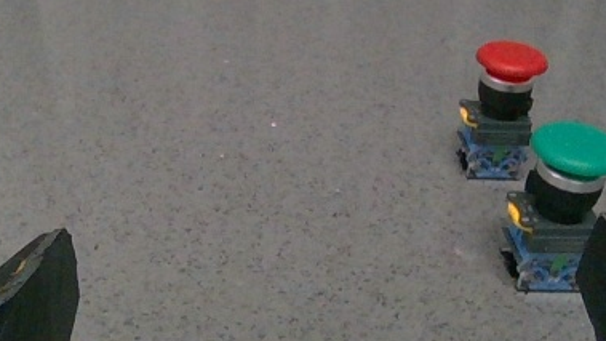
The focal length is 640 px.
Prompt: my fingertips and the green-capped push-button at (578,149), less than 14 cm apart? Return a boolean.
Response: false

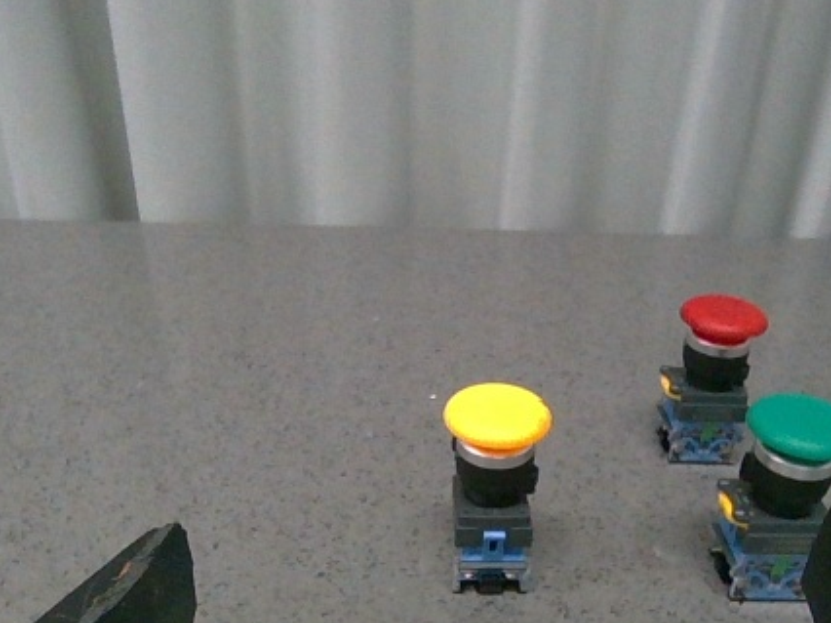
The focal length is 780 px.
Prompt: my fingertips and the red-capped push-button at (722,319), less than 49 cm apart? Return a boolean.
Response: true

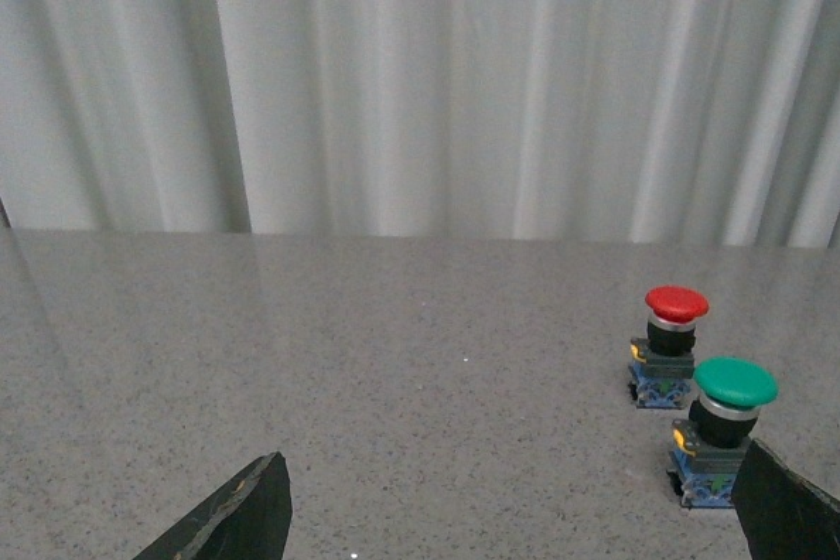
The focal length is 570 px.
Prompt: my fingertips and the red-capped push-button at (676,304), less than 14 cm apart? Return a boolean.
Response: false

